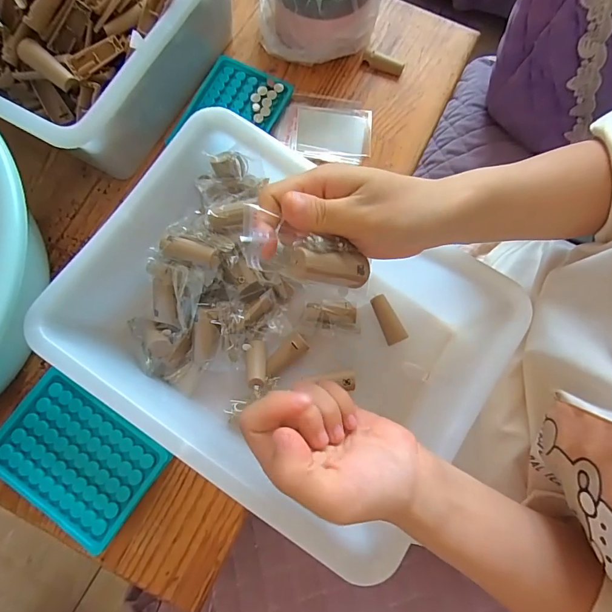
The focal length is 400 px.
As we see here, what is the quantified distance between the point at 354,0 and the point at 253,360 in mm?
376

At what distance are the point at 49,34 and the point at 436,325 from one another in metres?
0.444

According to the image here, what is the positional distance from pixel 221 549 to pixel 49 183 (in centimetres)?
41.9

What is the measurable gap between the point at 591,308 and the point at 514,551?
0.161 m

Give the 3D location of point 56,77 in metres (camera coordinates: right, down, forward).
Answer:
(-0.219, -0.201, 0.349)

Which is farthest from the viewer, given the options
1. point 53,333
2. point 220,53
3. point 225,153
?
point 220,53

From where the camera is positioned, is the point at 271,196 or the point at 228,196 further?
the point at 228,196

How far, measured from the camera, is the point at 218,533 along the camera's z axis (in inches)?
14.30

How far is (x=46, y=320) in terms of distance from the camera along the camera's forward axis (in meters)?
0.308

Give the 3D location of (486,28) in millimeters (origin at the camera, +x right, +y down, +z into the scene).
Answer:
(495, -761, 1088)

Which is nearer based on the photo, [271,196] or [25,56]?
[271,196]

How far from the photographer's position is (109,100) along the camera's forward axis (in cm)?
34.0

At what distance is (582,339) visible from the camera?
0.265 m

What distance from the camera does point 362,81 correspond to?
0.467 m

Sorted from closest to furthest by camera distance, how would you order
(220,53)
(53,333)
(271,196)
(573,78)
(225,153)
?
(271,196) → (53,333) → (225,153) → (573,78) → (220,53)

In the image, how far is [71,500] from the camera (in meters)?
0.328

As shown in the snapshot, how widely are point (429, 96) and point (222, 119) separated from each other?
10.21 inches

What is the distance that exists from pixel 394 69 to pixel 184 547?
0.551m

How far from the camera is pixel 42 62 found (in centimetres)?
34.6

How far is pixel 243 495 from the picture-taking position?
282mm

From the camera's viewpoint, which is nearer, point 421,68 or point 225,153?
point 225,153

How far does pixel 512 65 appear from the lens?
1.523 feet

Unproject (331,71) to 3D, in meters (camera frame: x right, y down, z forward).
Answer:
(0.030, -0.276, 0.467)
